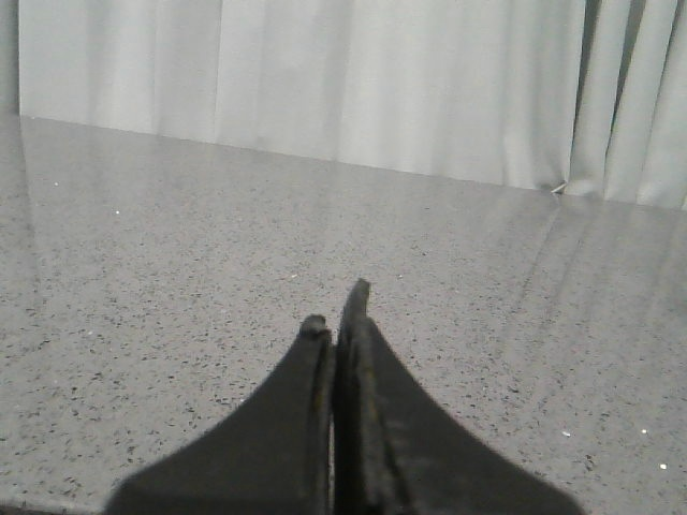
Input: Determine the distance from point (28, 474) to point (418, 172). [millimeters] Just the number.
Output: 659
Input: Using depth, how far is point (663, 24) from point (179, 220), in millimeters? Just the number.
Output: 673
Input: depth from camera for point (652, 153)
[millimeters] Just the number.
Output: 768
Input: point (446, 452) or point (130, 249) nearer to camera
Output: point (446, 452)
Input: Please tell me the depth of point (28, 474) as seen from the camera. [millimeters] Just the number.
Output: 198
Input: Estimate how far from the lens point (663, 24) is. [millimeters] Just the number.
Output: 705
